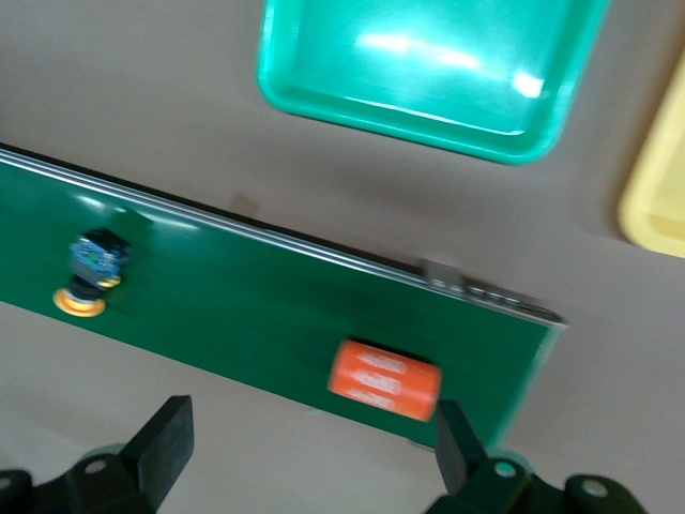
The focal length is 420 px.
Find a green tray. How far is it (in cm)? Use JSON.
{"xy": [474, 77], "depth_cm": 34.1}
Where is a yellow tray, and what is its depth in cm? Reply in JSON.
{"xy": [653, 202], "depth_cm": 34.4}
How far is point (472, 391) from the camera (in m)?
0.362
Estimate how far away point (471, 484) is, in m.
0.099
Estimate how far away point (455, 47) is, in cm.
33.6
